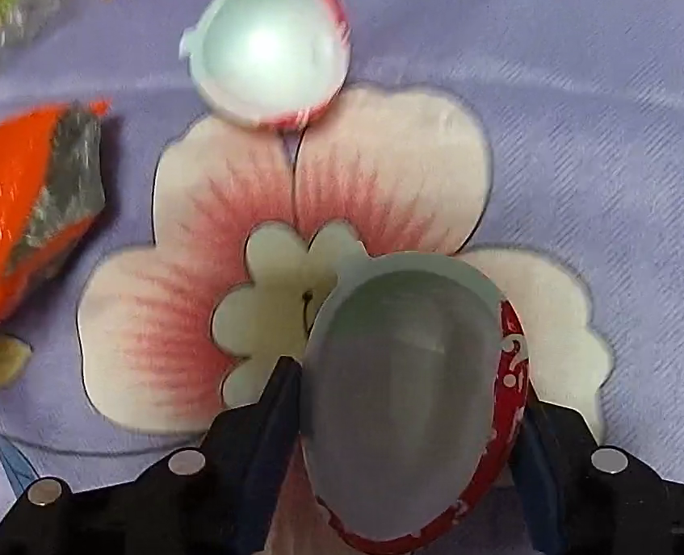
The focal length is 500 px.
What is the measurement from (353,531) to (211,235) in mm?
100

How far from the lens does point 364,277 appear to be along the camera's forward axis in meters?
0.112

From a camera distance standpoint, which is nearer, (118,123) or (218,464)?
(218,464)

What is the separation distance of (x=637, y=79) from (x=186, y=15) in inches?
7.19

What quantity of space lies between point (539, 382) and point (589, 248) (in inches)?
1.58

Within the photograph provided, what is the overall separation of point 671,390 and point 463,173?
88 millimetres

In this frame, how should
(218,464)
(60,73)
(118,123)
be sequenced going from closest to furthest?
(218,464) < (118,123) < (60,73)

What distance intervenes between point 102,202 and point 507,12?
159 mm

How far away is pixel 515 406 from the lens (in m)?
0.094

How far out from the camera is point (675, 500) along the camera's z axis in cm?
6.7

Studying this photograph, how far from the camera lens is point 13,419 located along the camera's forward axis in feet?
0.533

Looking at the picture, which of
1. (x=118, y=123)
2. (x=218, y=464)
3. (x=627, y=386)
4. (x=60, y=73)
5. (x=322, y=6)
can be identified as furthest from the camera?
(x=60, y=73)

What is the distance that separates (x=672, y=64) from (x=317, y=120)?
4.86 inches

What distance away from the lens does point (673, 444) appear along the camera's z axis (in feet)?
0.357

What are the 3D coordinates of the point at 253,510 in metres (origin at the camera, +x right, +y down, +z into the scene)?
(-0.016, 0.041, 0.080)

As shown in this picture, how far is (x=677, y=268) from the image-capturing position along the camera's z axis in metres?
0.118

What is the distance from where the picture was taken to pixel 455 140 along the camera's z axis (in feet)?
0.468

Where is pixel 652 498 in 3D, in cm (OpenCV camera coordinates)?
(4.8, 3.7, 6.3)

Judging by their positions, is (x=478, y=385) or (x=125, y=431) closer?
(x=478, y=385)

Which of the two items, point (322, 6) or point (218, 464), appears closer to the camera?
point (218, 464)

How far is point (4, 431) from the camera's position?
0.534 feet

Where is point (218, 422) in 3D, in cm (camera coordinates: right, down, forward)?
(-2.6, 3.0, 9.7)

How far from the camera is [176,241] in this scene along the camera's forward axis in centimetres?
16.1
